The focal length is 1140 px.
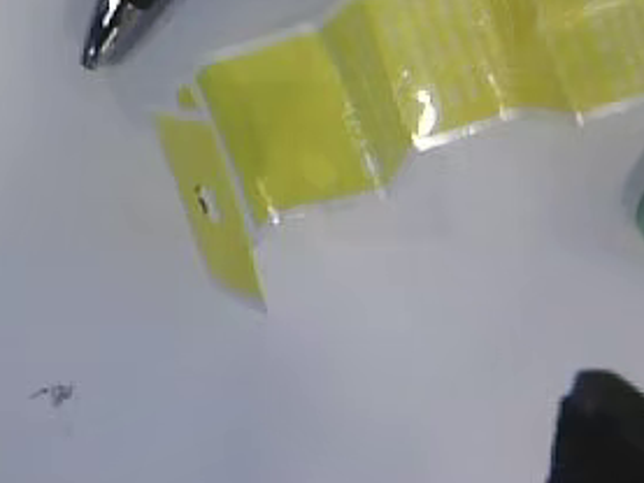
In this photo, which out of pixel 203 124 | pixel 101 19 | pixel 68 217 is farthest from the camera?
pixel 68 217

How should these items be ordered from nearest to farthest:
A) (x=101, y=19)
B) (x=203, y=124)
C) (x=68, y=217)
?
(x=203, y=124), (x=101, y=19), (x=68, y=217)

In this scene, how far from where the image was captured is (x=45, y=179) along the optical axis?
237 mm

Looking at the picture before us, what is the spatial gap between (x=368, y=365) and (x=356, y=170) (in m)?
0.053

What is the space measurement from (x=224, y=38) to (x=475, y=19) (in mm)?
51

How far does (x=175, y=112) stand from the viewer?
0.639 feet

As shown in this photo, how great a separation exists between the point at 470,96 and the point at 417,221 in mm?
29

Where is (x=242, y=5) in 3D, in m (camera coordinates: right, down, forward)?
(-0.016, -0.048, 0.228)

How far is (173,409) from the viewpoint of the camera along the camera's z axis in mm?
256

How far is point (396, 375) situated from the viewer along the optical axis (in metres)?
0.257

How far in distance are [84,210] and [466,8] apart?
0.090 metres

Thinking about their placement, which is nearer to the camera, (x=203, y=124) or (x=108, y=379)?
(x=203, y=124)

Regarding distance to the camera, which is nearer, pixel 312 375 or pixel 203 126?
pixel 203 126

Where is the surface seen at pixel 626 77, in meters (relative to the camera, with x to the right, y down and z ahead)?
(0.056, -0.031, 0.215)

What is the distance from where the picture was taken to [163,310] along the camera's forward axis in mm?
248

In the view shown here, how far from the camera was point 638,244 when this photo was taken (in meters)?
0.250

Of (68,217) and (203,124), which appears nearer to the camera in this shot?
(203,124)

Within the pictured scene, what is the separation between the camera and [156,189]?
239 millimetres

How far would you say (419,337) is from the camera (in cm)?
25.4

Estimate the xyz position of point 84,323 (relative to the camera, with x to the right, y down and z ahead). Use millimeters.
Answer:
(-52, 18, 248)

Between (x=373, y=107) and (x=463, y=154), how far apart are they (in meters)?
0.027

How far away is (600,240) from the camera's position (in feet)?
0.817

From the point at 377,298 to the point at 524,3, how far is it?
0.237 feet
